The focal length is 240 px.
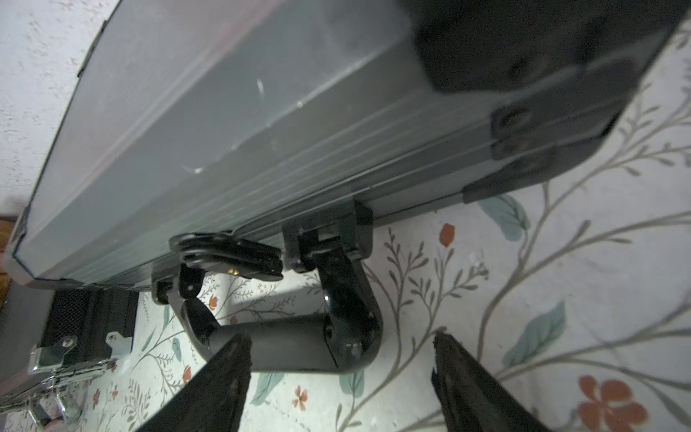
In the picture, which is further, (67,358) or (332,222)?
(67,358)

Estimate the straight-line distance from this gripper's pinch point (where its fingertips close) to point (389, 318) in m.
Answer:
0.031

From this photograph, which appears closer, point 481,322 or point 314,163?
point 314,163

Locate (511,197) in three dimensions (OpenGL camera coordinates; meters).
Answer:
(0.072, 0.006, -0.103)

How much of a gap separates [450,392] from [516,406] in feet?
0.082

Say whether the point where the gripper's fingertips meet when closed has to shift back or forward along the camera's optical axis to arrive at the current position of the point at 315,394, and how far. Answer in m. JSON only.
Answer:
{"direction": "forward", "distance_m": 0.033}

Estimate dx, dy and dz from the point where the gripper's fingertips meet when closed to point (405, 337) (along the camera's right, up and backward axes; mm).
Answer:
(28, -3, -16)

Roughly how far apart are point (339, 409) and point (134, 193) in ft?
0.406

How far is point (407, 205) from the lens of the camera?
10.4 cm

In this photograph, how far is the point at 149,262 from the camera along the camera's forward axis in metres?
0.137

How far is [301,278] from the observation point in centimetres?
15.1

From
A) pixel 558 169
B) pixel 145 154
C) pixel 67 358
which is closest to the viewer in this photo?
pixel 145 154

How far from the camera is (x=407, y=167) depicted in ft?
0.240

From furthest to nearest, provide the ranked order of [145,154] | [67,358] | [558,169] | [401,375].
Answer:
[67,358] → [401,375] → [558,169] → [145,154]

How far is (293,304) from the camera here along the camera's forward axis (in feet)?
0.492

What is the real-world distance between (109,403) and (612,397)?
1.253 feet

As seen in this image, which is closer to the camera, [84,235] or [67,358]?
[84,235]

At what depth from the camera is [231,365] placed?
80 millimetres

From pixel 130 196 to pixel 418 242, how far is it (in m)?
0.115

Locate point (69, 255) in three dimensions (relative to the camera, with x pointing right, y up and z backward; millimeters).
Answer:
(-129, -19, -114)

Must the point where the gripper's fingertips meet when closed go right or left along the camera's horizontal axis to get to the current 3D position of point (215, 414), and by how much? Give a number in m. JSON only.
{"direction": "left", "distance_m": 0.039}

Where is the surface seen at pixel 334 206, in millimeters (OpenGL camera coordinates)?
(-3, 2, -91)

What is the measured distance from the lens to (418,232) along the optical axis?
4.75 inches

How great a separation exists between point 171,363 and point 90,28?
1.246 ft

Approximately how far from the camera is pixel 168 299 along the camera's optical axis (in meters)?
0.157

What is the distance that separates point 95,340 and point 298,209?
285mm

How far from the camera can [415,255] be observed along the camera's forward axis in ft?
0.389
